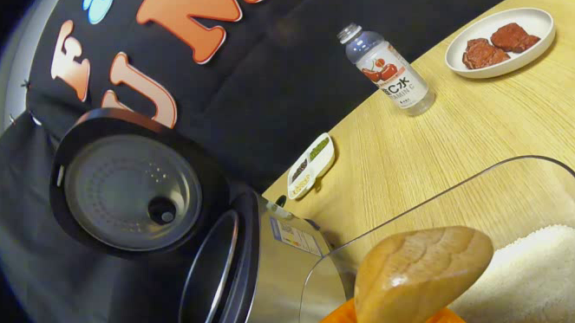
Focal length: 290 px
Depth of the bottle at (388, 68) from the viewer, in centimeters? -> Maybe 36 cm.
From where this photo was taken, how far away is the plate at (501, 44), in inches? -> About 12 in from the camera.
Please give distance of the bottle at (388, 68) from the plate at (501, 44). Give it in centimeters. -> Close to 19 cm.
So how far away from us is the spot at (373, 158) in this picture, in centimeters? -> I'd say 46 cm.
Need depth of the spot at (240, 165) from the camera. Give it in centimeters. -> Maybe 86 cm.
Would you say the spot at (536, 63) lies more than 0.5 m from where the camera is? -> No.
